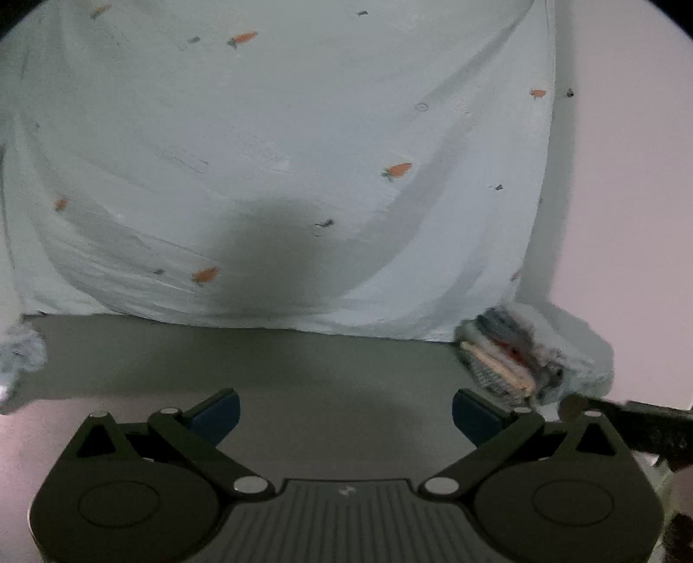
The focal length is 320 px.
is the camera less than 90 cm away from the point at (163,84)
Answer:
Yes
quick check: the point at (259,107) or the point at (386,288) closer to cam?
Answer:
point at (259,107)
What's the depth to the pale blue-white garment located at (282,152), in cm? Digits only.
Answer:
58.4
Is it the point at (261,360) or the point at (302,474) that's closer to the camera?
Answer:
point at (302,474)
Estimate the camera's range to the point at (262,214). I need it in cm. Digits only.
Answer:
63.3
Need depth of the point at (227,122) from the camera. I need it in cm. Digits only.
Answer:
53.2
